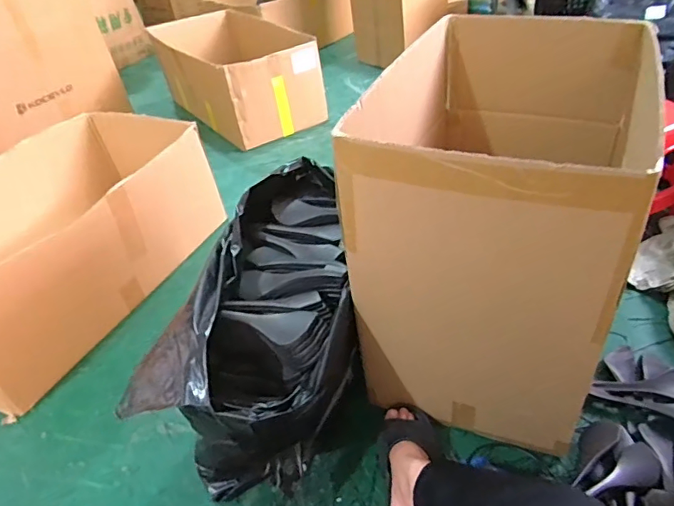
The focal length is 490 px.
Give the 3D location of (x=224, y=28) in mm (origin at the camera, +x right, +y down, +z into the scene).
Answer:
(-503, -1038, 2408)

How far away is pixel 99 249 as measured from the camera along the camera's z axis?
1.21 metres

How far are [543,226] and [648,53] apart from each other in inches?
20.67

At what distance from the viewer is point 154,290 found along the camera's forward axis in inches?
54.90

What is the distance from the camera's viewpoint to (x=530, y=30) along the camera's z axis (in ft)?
3.63

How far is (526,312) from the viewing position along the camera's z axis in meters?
0.72

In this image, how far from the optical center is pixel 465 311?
30.81 inches

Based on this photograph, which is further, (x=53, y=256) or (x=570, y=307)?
(x=53, y=256)

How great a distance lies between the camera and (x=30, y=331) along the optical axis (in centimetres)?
111.5

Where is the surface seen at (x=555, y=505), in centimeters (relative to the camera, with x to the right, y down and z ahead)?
(22.2, 25.5, 45.2)

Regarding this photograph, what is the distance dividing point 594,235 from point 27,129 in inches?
79.18

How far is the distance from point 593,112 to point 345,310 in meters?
0.73

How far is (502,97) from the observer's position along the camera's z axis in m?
1.23

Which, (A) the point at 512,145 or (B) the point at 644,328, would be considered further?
(A) the point at 512,145

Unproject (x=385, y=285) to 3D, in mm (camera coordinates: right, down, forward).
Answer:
(84, 55, 790)

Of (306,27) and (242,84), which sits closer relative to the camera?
(242,84)

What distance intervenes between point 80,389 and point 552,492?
3.425 feet

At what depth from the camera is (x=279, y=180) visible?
42.05 inches

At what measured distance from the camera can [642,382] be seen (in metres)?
0.91

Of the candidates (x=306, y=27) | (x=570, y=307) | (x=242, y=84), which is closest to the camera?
(x=570, y=307)

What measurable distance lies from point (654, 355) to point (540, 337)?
0.44 meters

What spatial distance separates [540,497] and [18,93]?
2.10 meters

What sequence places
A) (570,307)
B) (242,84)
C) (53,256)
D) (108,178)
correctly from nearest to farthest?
1. (570,307)
2. (53,256)
3. (108,178)
4. (242,84)
